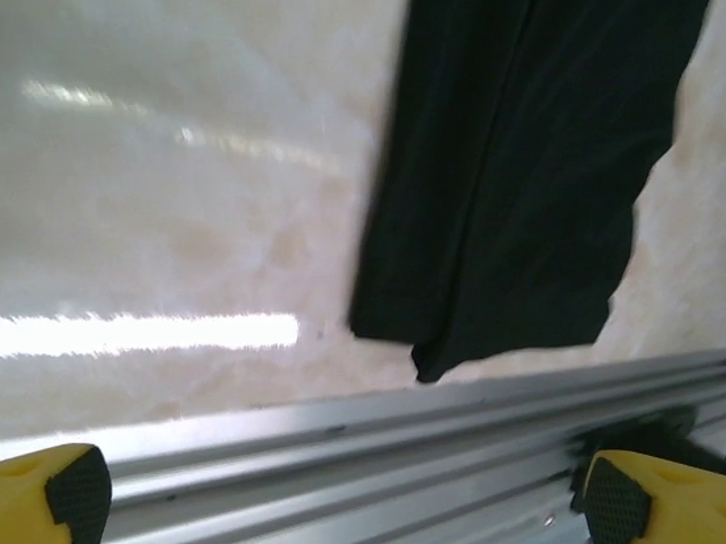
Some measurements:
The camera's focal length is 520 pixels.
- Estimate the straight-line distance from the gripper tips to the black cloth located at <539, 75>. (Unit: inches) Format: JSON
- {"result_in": 8.0}
